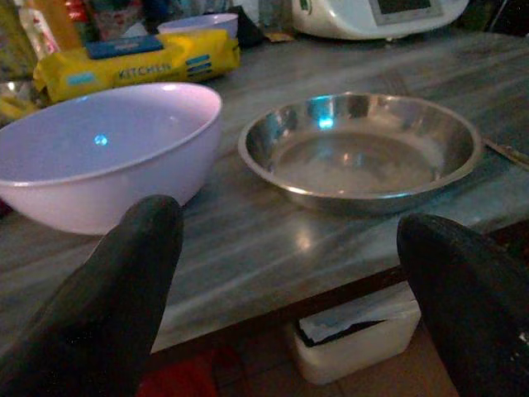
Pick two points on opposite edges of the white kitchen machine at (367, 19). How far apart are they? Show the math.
Real span ~ 26.5 cm
Edge pixels: (293, 19), (453, 19)
Apparent span = 453 - 293 = 160 px
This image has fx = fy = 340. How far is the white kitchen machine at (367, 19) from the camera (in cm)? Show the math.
Depth = focal length * real span / apparent span = 340 * 26.5 / 160 = 56.3 cm
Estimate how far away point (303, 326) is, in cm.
67.5
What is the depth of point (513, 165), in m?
0.237
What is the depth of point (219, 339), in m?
0.173
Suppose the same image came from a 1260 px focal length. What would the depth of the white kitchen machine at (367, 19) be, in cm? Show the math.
Depth = focal length * real span / apparent span = 1260 * 26.5 / 160 = 208.7 cm
